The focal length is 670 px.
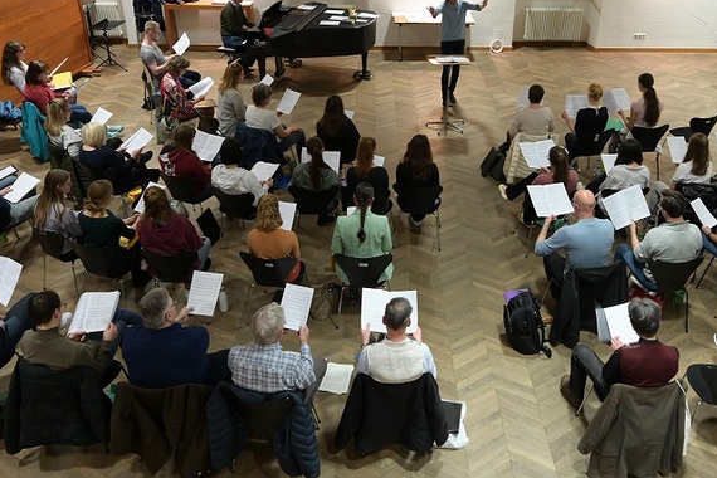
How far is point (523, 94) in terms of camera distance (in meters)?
7.04

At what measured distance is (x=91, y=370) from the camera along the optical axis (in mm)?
4175

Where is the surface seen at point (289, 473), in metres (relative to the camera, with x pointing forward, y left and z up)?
(4.24, 0.38, -1.36)

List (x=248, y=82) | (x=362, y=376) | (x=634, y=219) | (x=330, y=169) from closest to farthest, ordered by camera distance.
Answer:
(x=362, y=376)
(x=634, y=219)
(x=330, y=169)
(x=248, y=82)

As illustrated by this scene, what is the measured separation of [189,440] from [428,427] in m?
1.41

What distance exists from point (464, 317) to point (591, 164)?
10.9 ft

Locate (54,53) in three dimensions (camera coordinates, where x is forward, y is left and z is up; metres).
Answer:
(10.40, 4.53, 2.84)

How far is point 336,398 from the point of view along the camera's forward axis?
16.1ft

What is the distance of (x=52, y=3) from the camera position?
33.5 ft

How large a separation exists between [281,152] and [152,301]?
10.9 feet

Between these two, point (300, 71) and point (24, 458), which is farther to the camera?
point (300, 71)

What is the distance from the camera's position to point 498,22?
38.1 ft

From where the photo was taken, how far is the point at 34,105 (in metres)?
7.95

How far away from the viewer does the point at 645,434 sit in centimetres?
396

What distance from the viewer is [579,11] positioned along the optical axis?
465 inches

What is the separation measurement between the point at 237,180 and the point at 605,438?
11.6ft

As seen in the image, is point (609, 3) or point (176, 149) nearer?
point (176, 149)

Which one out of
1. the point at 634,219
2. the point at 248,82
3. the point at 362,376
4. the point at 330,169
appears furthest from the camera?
the point at 248,82

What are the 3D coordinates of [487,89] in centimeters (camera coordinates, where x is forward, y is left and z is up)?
(1009, -202, 233)

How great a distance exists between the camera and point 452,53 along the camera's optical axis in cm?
977

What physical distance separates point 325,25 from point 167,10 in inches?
134

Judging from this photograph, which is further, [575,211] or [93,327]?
[575,211]

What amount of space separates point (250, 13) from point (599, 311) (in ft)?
29.1
